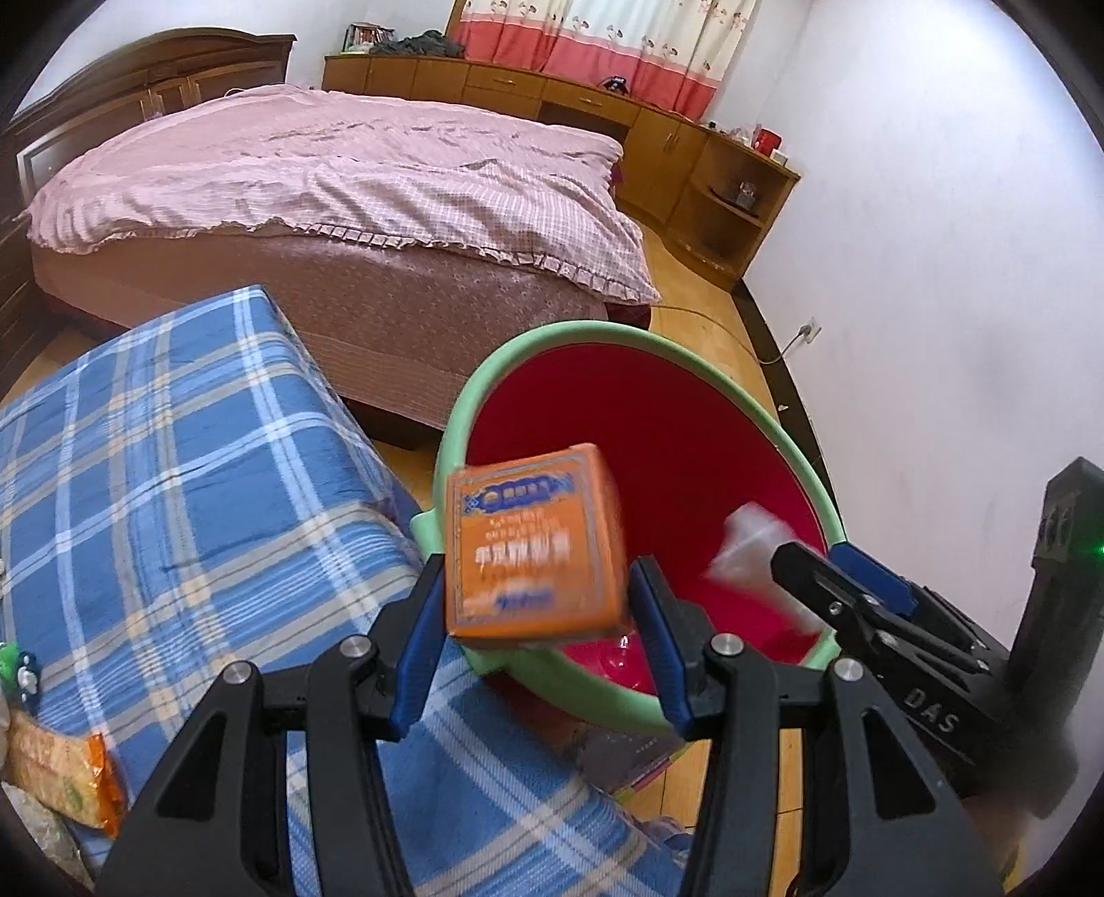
grip width for the orange box	45 millimeters
the orange box depth	100 millimeters
